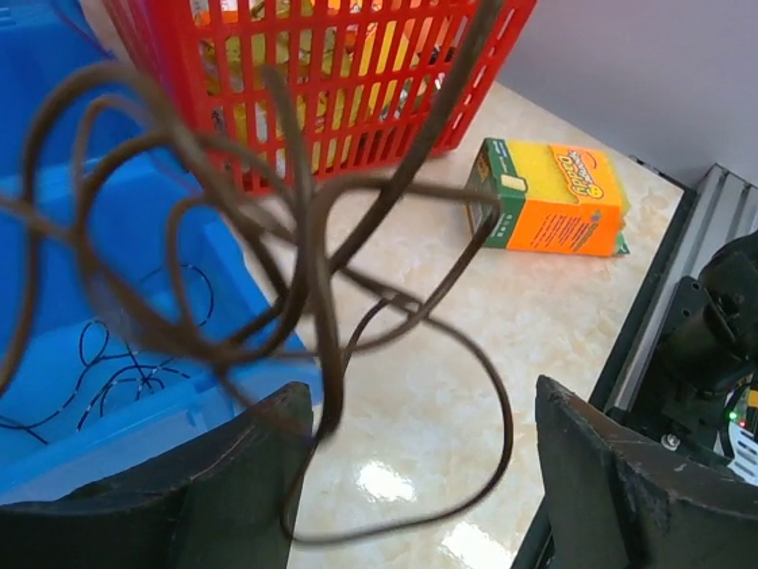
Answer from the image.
How long is a straight line from the fingertips to the red basket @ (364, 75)?
=> About 311mm.
How far from the tips of my gripper is the blue bin @ (93, 406)?
=> About 274mm.
